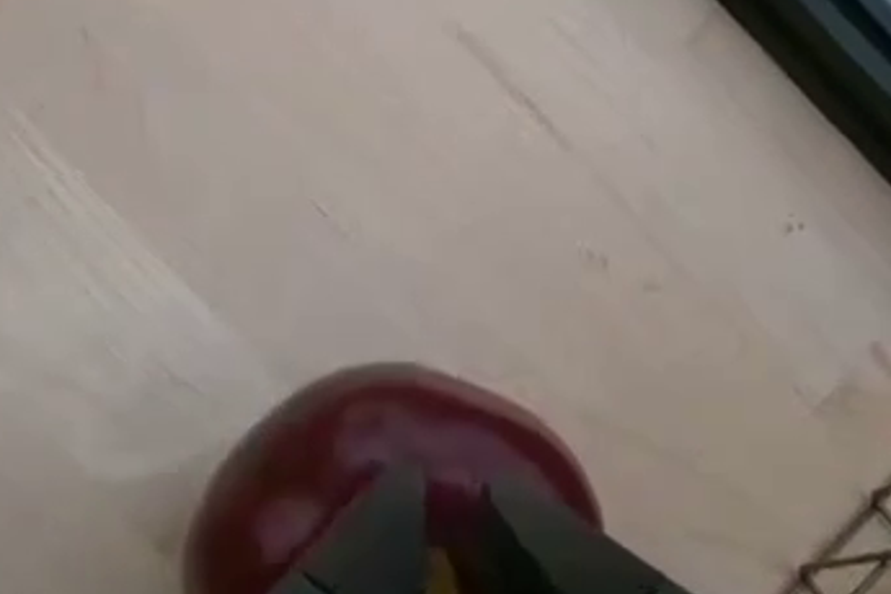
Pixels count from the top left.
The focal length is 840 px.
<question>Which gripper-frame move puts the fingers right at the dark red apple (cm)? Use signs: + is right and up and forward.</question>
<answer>(-1.0, 0.3, 1.8)</answer>
